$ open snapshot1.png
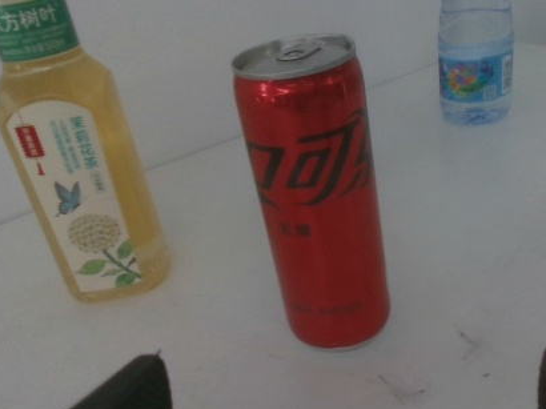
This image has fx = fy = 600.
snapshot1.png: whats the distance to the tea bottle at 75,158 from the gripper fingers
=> 10.3 inches.
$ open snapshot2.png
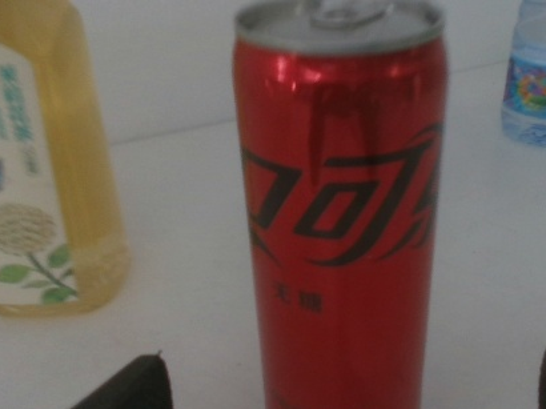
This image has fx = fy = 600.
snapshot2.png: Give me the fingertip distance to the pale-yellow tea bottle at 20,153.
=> Around 6.9 inches to the pale-yellow tea bottle at 20,153.
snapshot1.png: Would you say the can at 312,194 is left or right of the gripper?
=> Looks like left.
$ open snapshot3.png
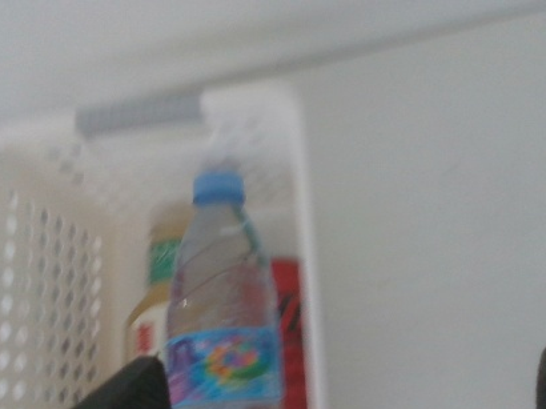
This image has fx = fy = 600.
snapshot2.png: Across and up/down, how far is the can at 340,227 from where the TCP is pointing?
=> Shift it 0.1 inches left and 0.7 inches up.
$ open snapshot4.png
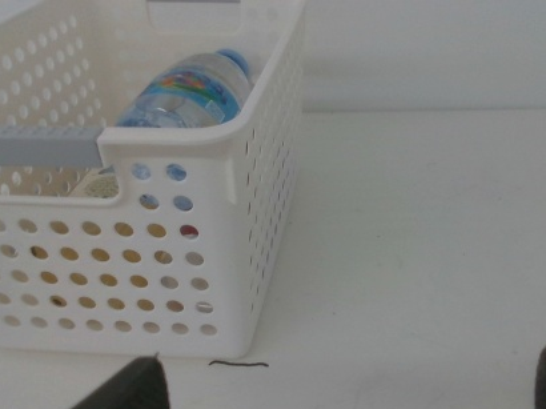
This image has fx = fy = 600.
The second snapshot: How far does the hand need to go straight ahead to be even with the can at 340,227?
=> Approximately 1.6 inches.
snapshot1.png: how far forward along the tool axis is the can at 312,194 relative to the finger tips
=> Around 5.7 inches forward.
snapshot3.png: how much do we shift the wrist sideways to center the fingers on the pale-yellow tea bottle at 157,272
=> Probably 4.9 inches left.
